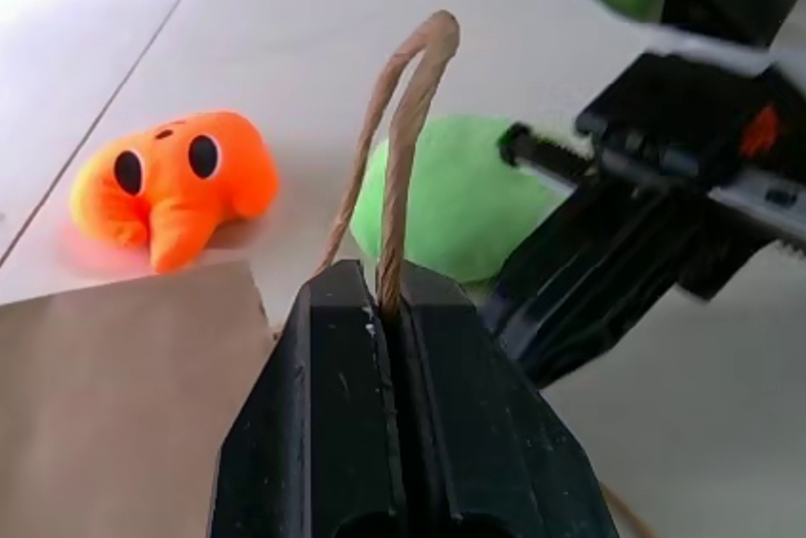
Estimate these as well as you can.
Q1. Before I do anything, I need to know how wide the orange plush toy at column 161, row 187 is. (Unit: centimeters)
A1. around 6.1 centimeters

Q2. Let me know the depth of the orange plush toy at column 161, row 187. (Unit: centimeters)
A2. around 33.4 centimeters

Q3. Give an estimate of the overall length of the orange plush toy at column 161, row 187. (Unit: centimeters)
A3. around 8.9 centimeters

